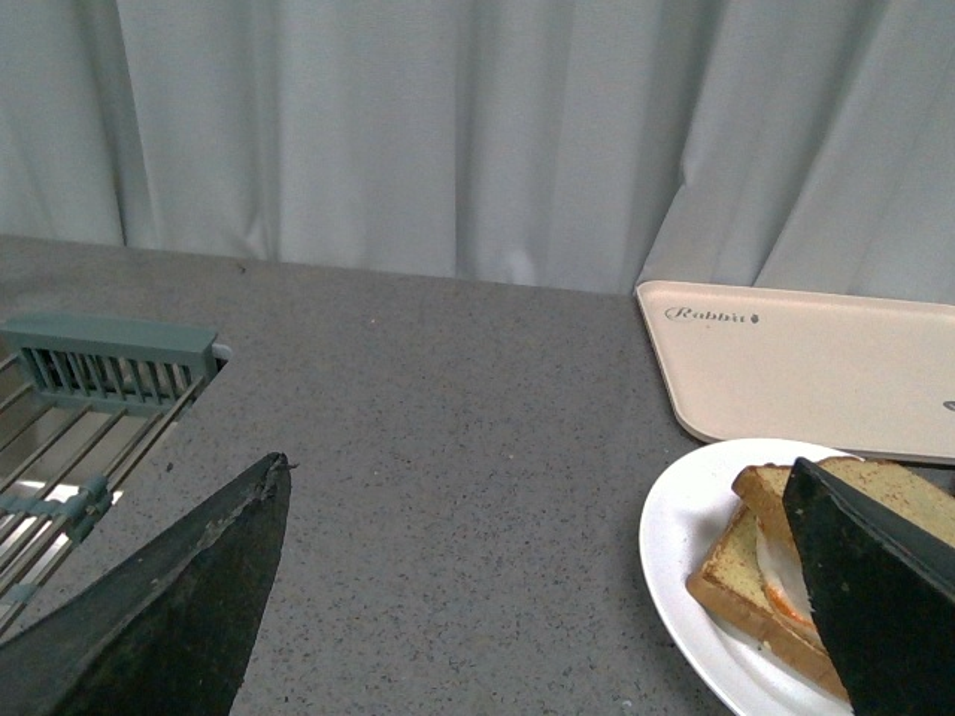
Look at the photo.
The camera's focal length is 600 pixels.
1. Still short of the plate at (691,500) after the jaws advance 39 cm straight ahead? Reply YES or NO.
NO
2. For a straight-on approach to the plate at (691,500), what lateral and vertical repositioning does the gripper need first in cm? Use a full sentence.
Aiming the tool tip at the plate at (691,500) without moving forward requires 12.6 cm to the right and 19.4 cm down.
